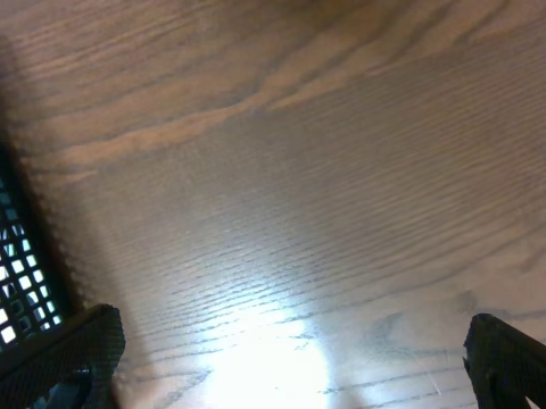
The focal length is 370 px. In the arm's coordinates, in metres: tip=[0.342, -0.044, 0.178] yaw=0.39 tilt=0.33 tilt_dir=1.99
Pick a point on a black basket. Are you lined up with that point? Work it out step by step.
Black basket: pixel (10, 284)
Where the gripper would land: (295, 224)
Gap right in the image ≈ -0.187 m
Gap up in the image ≈ -0.034 m
Image right, in the arm's axes = (cos(yaw), sin(yaw)) = (cos(0.39), sin(0.39)) = (0.925, 0.380)
Image up, in the arm's axes = (-sin(yaw), cos(yaw)) = (-0.380, 0.925)
Move = gap right · image right + gap up · image up = -0.187 · (0.925, 0.380) + (-0.034) · (-0.380, 0.925) = (-0.160, -0.103) m
Target = tip + move = (0.342, -0.044) + (-0.160, -0.103) = (0.182, -0.147) m
Length of the move = √((-0.160)² + (-0.103)²) = 0.190 m
Lined up (within 0.02 m)? 0.190 ≥ 0.02, so no
